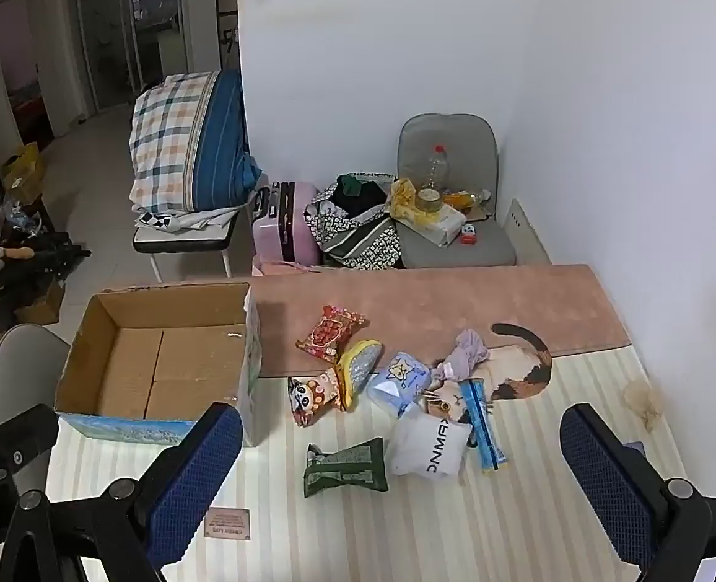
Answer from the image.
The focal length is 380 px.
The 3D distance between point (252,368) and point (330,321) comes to 17 cm.
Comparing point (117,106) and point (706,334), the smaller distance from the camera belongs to point (706,334).
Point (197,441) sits 9 cm from the camera.
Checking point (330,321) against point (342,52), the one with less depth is point (330,321).
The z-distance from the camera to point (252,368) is 56 cm.
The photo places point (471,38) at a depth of 102 cm.
